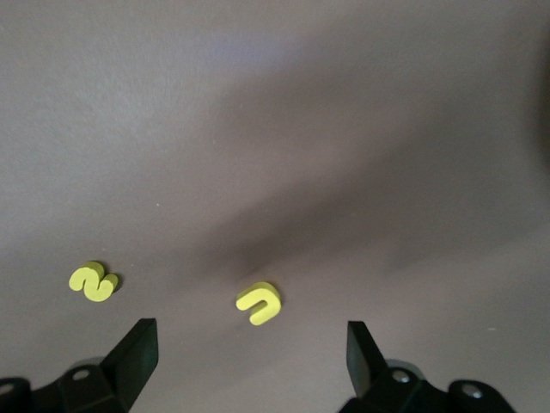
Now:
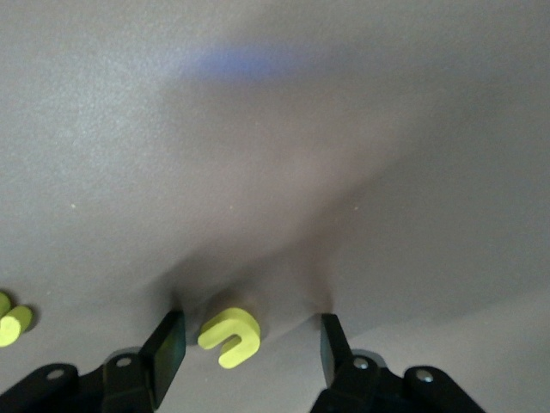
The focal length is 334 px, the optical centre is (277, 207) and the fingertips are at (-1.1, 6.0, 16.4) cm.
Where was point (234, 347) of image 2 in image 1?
[262, 310]
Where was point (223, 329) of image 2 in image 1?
[255, 296]
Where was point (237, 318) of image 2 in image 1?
[265, 288]
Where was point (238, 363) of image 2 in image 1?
[264, 321]
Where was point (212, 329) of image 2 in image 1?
[246, 296]
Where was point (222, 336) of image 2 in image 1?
[253, 301]
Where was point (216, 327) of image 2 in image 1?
[250, 294]
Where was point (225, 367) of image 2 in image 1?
[255, 324]
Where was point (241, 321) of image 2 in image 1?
[268, 290]
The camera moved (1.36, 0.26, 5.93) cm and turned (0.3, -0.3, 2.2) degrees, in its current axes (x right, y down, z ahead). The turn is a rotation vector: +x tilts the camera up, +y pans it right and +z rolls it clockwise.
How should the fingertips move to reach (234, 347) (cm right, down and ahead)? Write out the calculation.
Match in image 1: (262, 310)
Lens distortion: small
Corrected for the turn = (262, 310) rotated by (-0.3, 0.3, -2.2) degrees = (268, 312)
Disparity in y = 312 - 347 = -35 px
Pixels from centre = 312 - 207 = 105 px
Depth = (focal length · move down - pixels from centre · move ahead) / disparity = (334 · 0.26 - 105 · 5.93) / (-35) = (86.84 - 622.65) / (-35) = -535.81 / (-35) = 15.3 cm
Right of the camera = (x - centre x) · depth / focal length = (234 - 277) · 15.3 / 334 = -2.0 cm
Down from the camera = (y - centre y) · depth / focal length = (347 - 207) · 15.3 / 334 = 6.4 cm
From the fingertips = (right, down, depth) - fingertips = (-2.0, 6.4, 15.3) - (-1.1, 6.0, 16.4) = (-0.9, 0.4, -1.1) cm
Would the fingertips close on that exact spot? yes
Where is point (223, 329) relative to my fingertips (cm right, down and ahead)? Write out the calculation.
Match in image 1: (255, 296)
Lens distortion: small
Corrected for the turn = (255, 296) rotated by (-0.3, 0.3, -2.2) degrees = (260, 299)
Disparity in x = 260 - 223 = 37 px
Pixels from centre = 260 - 277 = -17 px
Depth = (focal length · move right - pixels from centre · move ahead) / disparity = (334 · 1.36 - (-17) · 5.93) / 37 = (454.24 - (-100.81)) / 37 = 555.05 / 37 = 15.0 cm
Right of the camera = (x - centre x) · depth / focal length = (223 - 277) · 15.0 / 334 = -2.4 cm
Down from the camera = (y - centre y) · depth / focal length = (329 - 207) · 15.0 / 334 = 5.5 cm
From the fingertips = (right, down, depth) - fingertips = (-2.4, 5.5, 15.0) - (-1.1, 6.0, 16.4) = (-1.3, -0.5, -1.4) cm
Would the fingertips close on that exact spot? yes
